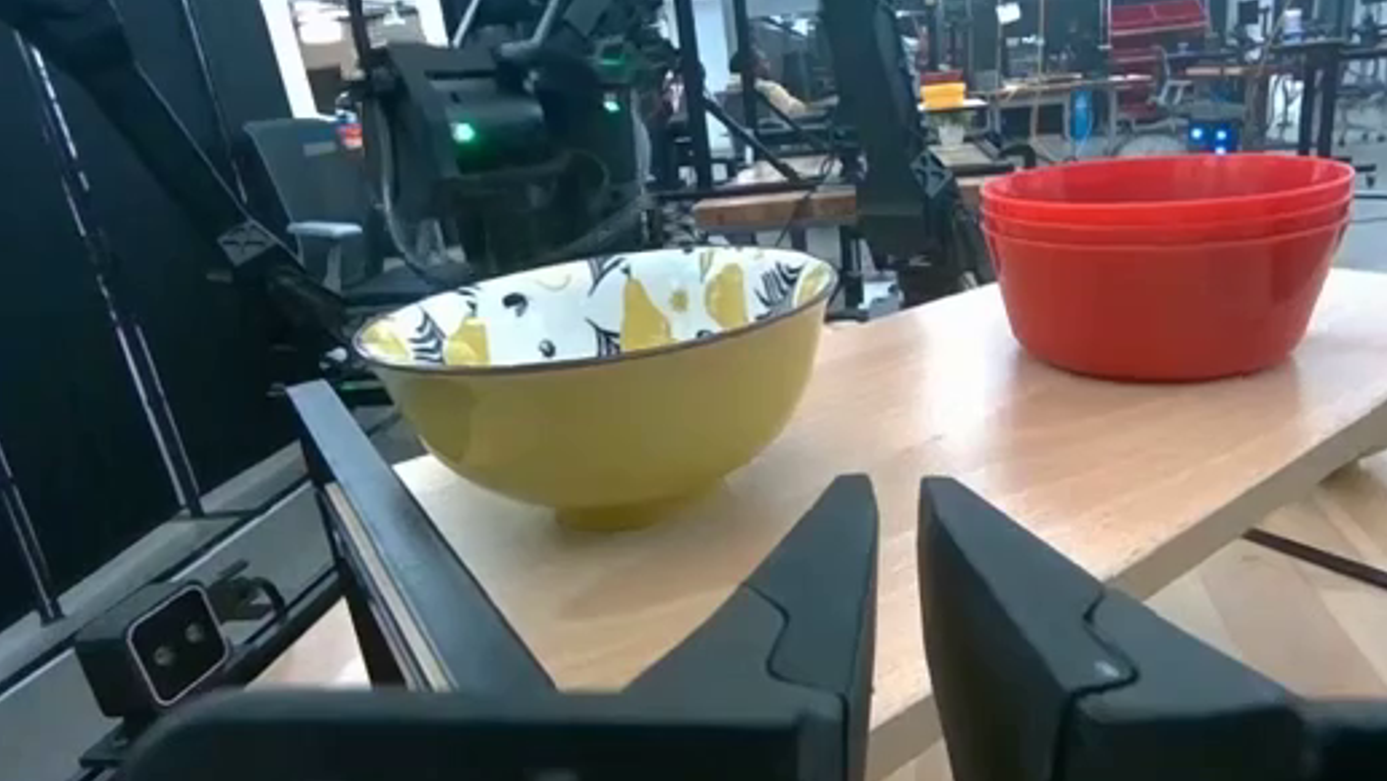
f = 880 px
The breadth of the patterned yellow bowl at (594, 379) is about 9 centimeters.
